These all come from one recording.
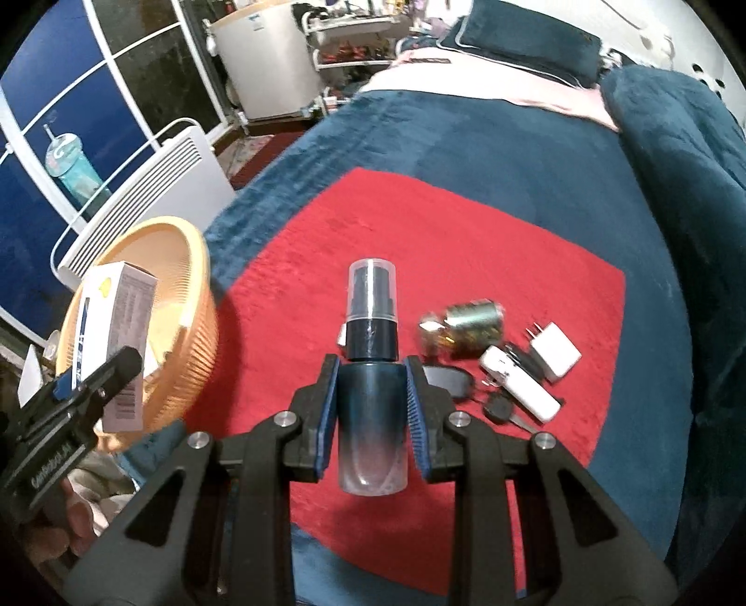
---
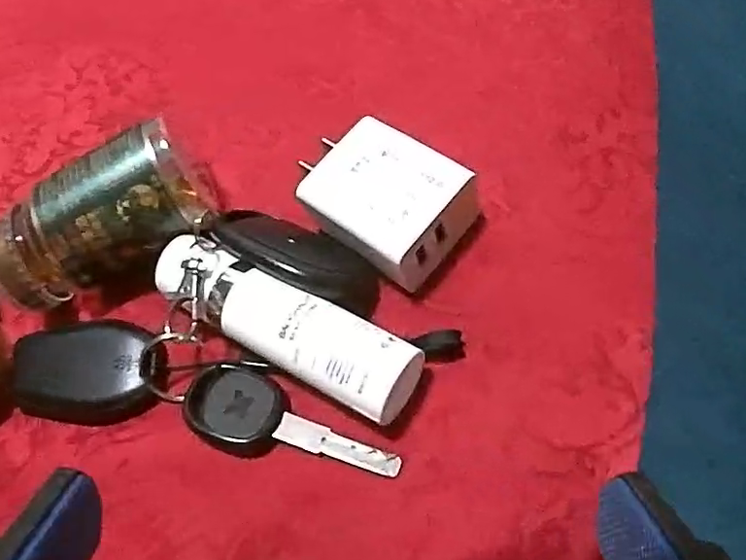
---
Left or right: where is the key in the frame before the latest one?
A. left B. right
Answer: B
